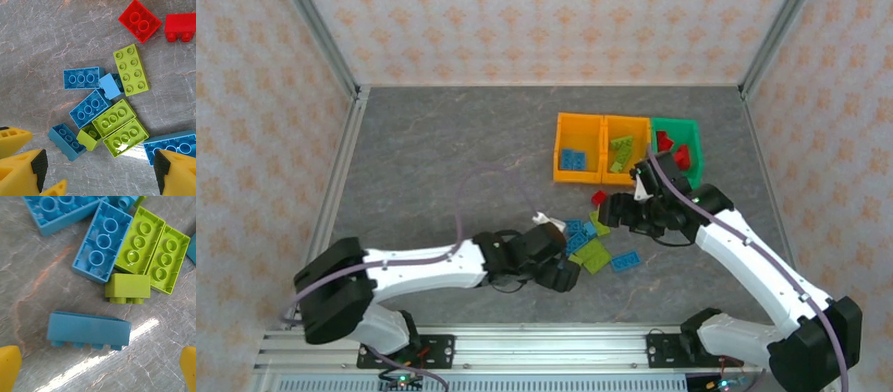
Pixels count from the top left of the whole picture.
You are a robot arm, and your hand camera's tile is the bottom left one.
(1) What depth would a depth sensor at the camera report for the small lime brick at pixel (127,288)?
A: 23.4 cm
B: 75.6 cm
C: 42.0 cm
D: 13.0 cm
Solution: D: 13.0 cm
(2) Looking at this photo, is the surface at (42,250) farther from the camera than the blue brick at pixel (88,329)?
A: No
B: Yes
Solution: B: Yes
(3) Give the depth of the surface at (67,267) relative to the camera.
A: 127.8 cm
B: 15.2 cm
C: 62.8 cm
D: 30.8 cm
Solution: B: 15.2 cm
